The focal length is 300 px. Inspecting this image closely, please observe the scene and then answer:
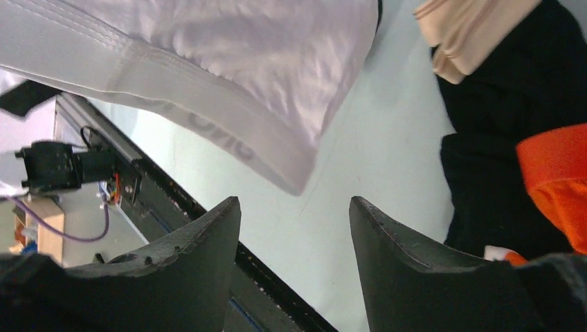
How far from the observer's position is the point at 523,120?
7.98 inches

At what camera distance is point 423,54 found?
10.30 inches

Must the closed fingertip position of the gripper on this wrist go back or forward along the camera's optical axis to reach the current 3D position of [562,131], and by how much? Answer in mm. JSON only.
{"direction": "forward", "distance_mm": 20}

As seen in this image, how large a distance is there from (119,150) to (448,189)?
22.60 inches

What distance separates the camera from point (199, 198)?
0.46 m

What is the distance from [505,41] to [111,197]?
68.4cm

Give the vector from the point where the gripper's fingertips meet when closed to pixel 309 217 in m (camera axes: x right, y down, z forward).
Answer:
(0.016, 0.042, 0.201)

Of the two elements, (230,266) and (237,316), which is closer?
(230,266)

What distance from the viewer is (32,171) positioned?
0.46m

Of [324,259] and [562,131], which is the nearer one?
[562,131]

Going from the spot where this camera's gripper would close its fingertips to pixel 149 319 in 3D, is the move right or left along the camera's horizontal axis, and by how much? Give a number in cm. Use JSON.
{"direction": "left", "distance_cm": 3.0}

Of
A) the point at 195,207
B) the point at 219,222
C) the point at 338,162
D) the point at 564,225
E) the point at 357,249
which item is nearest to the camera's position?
the point at 219,222

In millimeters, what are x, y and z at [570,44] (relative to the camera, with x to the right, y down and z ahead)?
(182, -82, 196)

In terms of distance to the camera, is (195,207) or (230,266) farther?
(195,207)

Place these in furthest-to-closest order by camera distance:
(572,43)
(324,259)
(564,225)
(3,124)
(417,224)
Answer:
(3,124) > (324,259) > (417,224) > (572,43) > (564,225)

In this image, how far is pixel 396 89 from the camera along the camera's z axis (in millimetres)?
278

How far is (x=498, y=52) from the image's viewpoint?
21.0 cm

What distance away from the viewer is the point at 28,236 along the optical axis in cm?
79.9

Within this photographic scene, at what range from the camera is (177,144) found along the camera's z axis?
1.571 ft

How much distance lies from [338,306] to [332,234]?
0.281ft

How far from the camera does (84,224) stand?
73.0 centimetres

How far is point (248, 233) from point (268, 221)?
0.144 feet

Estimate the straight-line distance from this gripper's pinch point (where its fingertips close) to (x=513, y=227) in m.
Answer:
0.15

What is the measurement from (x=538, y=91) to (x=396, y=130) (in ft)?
0.36

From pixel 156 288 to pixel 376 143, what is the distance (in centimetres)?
26.3

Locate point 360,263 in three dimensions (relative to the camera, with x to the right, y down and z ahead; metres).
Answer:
(0.027, 0.040, 0.123)

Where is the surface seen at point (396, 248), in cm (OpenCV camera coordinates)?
(2.8, 2.2, 8.2)
